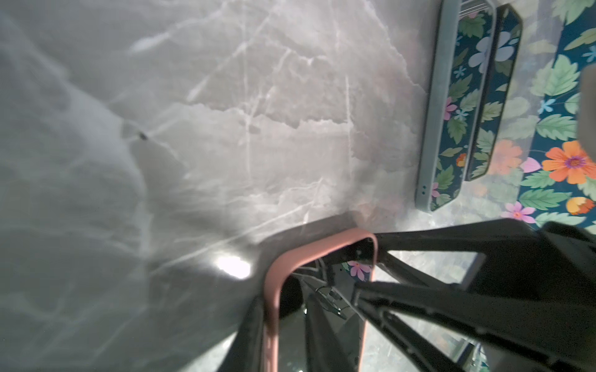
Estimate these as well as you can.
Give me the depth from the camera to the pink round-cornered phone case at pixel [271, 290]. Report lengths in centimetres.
Roughly 9 cm from the viewpoint.
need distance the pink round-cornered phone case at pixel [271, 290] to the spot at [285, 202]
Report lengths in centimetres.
About 4 cm apart.
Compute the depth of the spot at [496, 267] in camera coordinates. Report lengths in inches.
Its depth is about 4 in.
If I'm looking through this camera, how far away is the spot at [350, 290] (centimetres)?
I'd estimate 12 cm.
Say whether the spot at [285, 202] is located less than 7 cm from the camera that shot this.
Nope.
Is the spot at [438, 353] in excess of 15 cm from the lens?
Nope.
